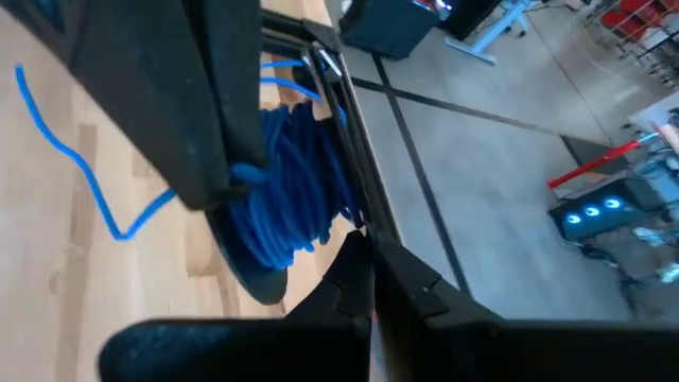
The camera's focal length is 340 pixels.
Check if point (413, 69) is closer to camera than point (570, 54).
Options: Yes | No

Yes

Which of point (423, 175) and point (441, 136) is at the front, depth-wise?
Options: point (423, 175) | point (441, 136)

point (423, 175)

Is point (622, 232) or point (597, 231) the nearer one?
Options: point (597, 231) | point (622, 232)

point (597, 231)

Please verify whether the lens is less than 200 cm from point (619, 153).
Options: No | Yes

No

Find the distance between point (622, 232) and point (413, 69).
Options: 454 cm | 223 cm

223 cm

